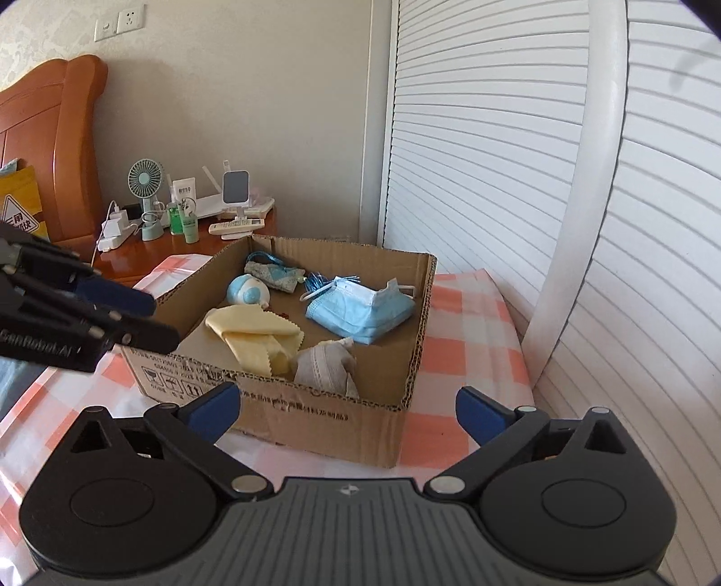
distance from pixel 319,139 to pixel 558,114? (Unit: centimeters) 75.6
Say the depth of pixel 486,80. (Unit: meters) 0.414
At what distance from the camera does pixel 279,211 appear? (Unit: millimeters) 1023
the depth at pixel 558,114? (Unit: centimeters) 29.8
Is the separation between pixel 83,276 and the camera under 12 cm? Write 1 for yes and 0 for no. 0
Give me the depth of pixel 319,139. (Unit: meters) 0.914
